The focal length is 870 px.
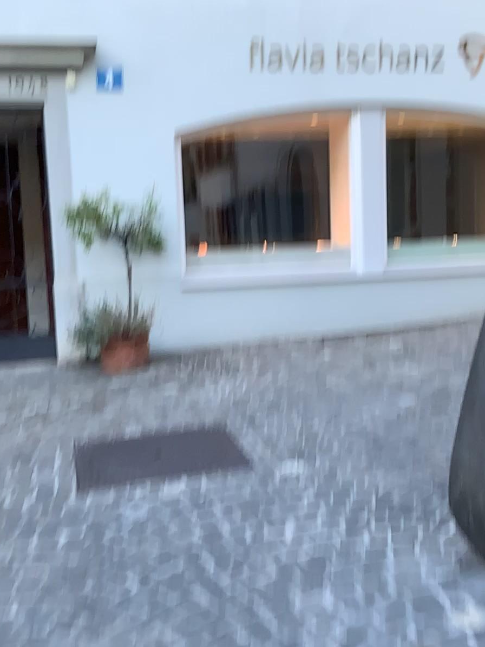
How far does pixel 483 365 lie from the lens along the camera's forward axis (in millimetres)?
2633

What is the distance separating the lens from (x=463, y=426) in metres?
2.67

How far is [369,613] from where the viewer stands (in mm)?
2555

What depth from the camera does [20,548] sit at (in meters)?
3.31

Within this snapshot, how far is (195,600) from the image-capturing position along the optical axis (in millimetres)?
2737

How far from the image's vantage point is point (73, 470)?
12.8 ft

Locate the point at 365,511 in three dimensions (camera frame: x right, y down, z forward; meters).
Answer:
(0.47, 0.72, 3.32)

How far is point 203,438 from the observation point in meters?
4.23

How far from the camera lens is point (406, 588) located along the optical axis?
265 centimetres

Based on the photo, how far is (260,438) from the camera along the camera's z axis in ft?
14.2
